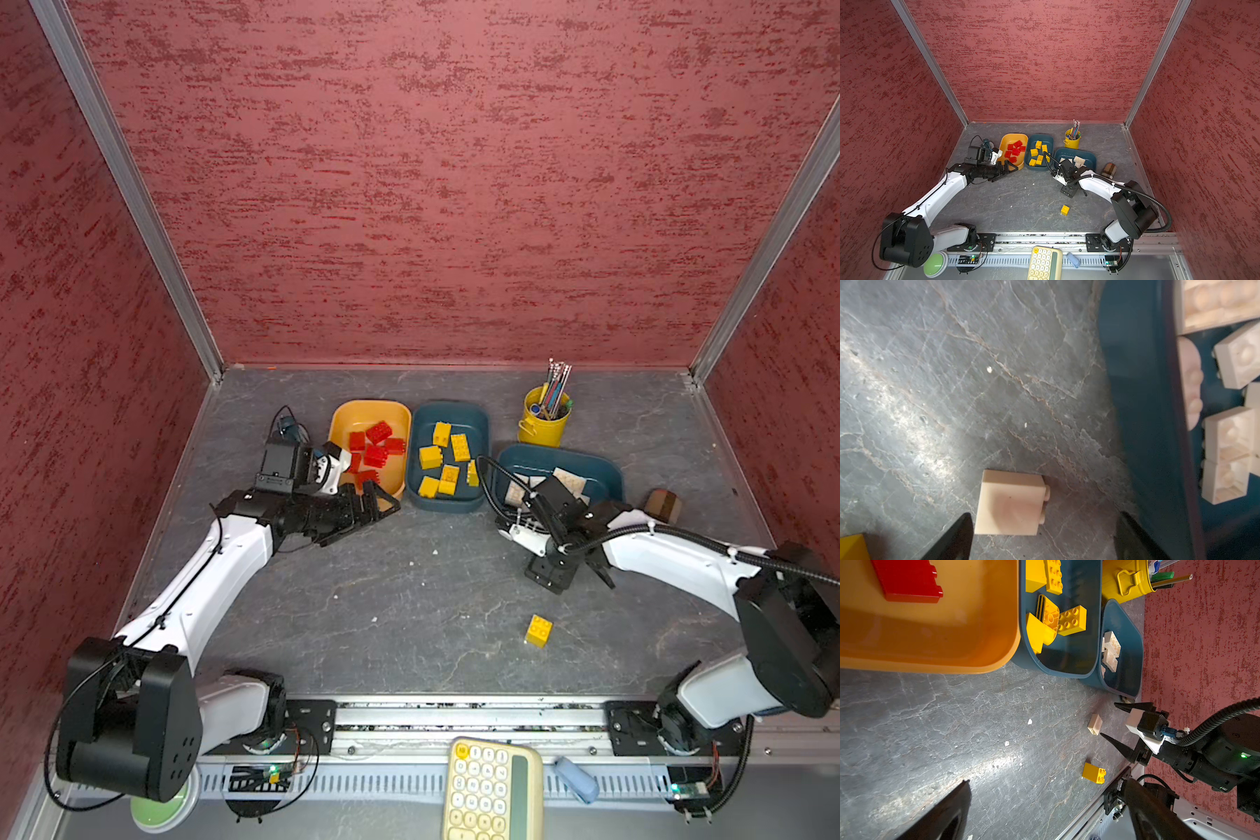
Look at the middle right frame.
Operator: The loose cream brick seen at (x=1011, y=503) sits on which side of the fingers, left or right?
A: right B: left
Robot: B
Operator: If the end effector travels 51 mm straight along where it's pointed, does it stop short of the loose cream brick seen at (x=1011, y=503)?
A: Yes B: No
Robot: B
